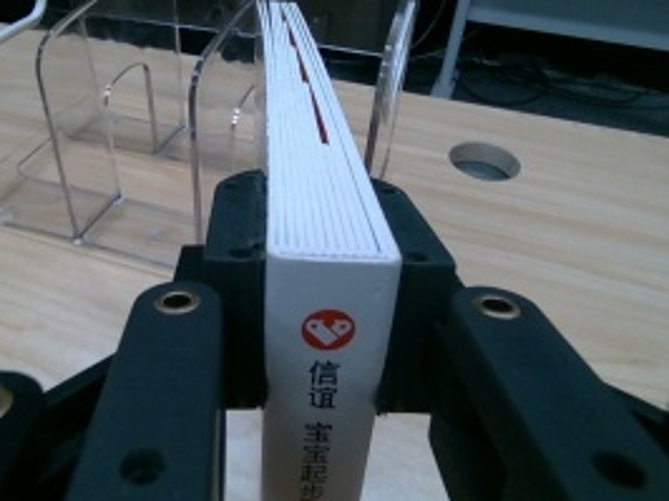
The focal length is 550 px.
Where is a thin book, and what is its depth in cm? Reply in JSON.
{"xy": [320, 195], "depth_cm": 8.7}
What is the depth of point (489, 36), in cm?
200.9
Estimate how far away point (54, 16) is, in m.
0.365
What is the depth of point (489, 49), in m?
2.037
